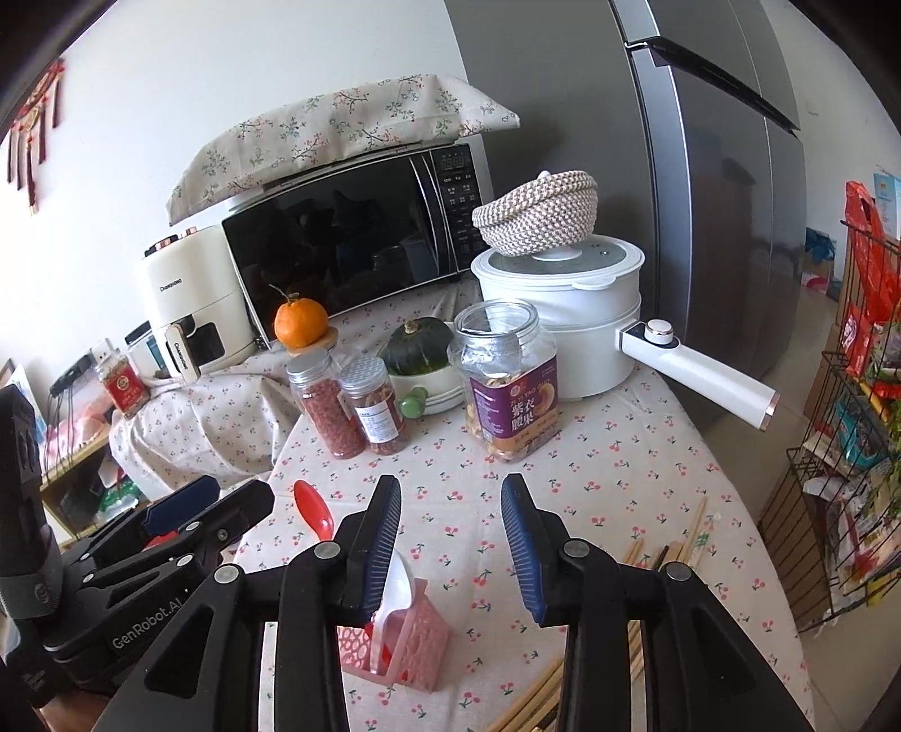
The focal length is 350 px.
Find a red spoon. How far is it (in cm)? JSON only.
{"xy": [308, 499], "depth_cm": 21.3}
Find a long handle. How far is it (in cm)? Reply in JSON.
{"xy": [652, 344], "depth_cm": 33.8}
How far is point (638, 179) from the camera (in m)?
0.41
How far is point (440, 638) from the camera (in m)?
0.23
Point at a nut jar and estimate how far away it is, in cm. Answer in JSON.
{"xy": [502, 352], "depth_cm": 32.6}
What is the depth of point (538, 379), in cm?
34.9
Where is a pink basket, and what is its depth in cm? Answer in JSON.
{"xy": [417, 631], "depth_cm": 18.7}
